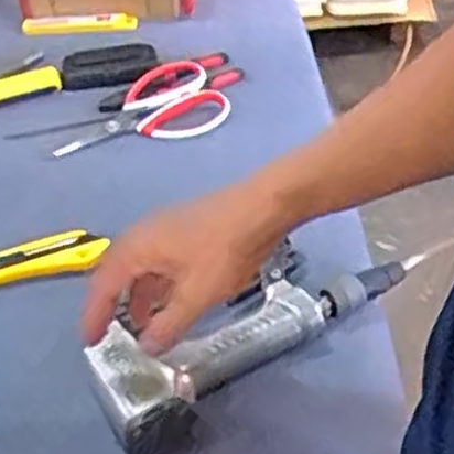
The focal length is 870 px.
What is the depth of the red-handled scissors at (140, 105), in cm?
87.5
